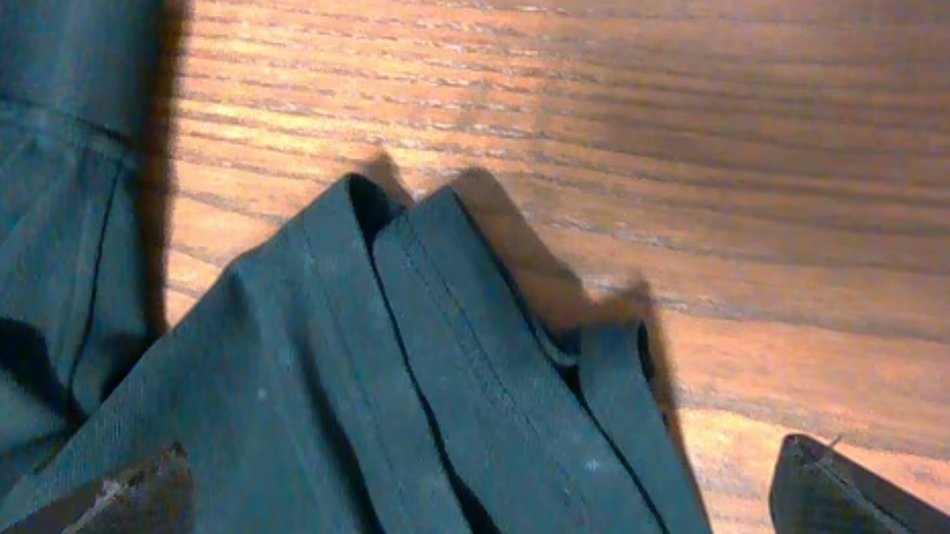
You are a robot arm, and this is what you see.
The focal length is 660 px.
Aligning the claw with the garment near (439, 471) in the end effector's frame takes 11 millimeters to the left and 64 millimeters down.
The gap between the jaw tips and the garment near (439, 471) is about 99 millimeters.
